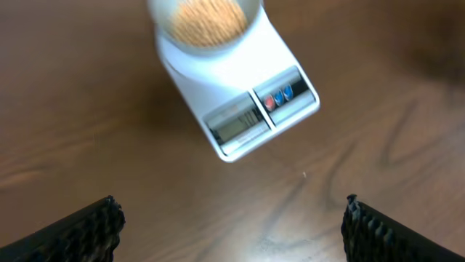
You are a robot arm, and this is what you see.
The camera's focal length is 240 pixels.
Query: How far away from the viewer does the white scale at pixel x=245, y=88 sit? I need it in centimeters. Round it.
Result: 30
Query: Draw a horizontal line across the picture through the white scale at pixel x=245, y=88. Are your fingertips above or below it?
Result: below
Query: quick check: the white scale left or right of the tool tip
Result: right
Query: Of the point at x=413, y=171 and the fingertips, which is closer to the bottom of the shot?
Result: the fingertips
